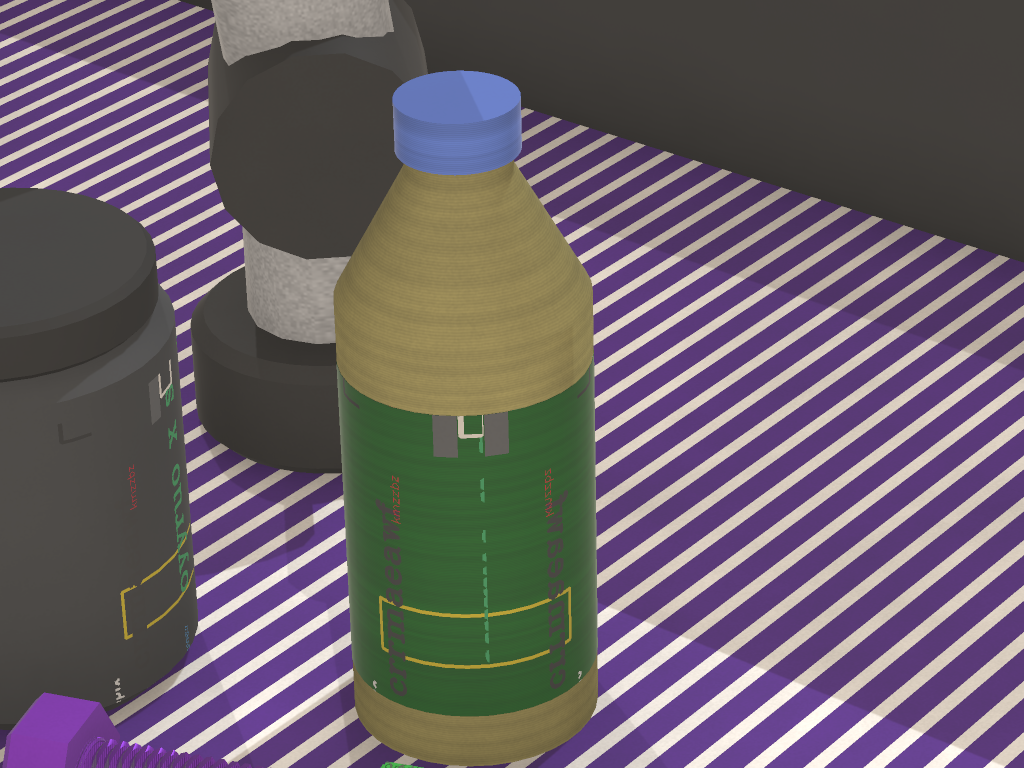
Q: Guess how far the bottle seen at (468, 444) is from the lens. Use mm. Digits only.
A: 832
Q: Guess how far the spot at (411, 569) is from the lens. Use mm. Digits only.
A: 852
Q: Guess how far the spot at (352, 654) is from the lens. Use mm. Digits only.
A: 892
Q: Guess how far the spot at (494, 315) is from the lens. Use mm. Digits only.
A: 821
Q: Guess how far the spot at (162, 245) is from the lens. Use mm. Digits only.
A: 1132
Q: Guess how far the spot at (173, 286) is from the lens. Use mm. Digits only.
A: 1107
